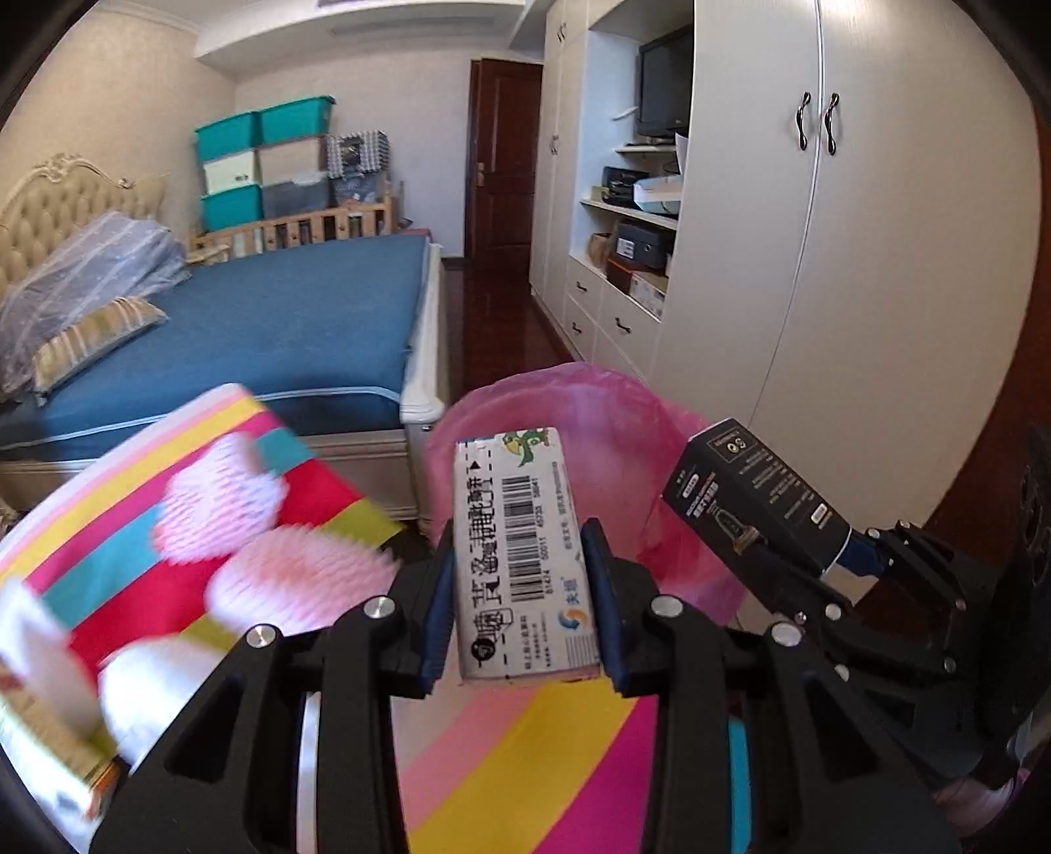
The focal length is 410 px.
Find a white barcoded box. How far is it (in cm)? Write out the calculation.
Location: (523, 552)
Opposite edges: (455, 561), (582, 548)
Apparent span = √((582 - 455)² + (561 - 548)²) = 128 px
Real span ≈ 3.3 cm
Distance = focal length · real span / apparent span = 410 · 3.3 / 128 = 10.6 cm
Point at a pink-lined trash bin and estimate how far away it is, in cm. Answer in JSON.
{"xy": [579, 408], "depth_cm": 36.7}
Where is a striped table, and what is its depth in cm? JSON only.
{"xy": [526, 776], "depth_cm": 13.0}
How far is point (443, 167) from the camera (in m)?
3.146
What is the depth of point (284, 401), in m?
0.704
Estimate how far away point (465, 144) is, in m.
3.046
